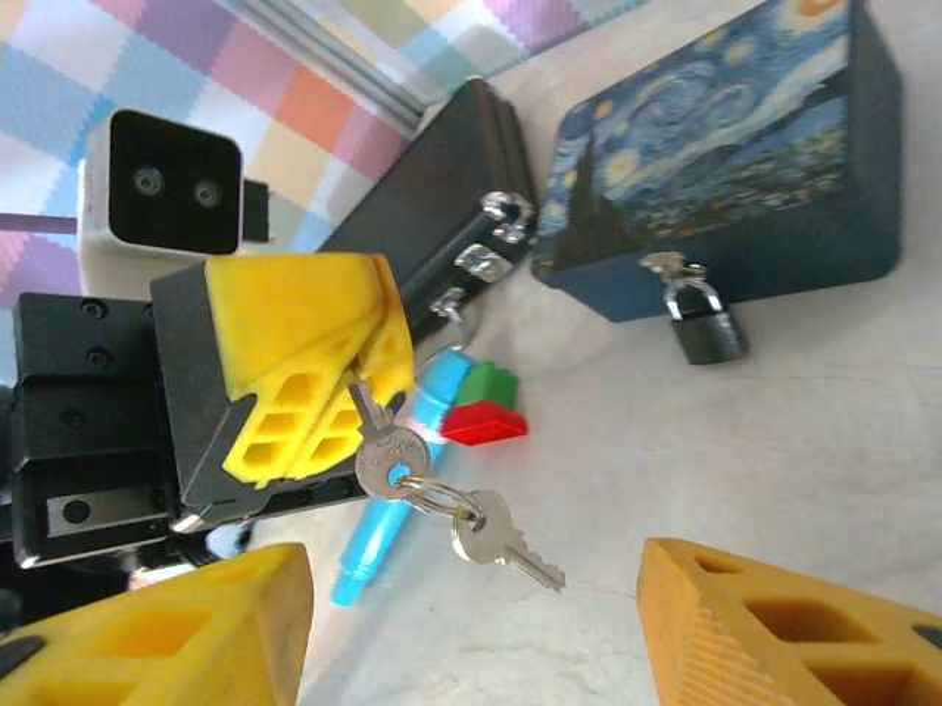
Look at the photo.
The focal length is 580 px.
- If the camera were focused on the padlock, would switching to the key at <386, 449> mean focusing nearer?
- yes
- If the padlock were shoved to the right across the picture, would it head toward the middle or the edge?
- the edge
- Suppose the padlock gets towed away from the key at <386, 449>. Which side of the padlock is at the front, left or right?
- right
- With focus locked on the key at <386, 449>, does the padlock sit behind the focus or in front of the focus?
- behind the focus
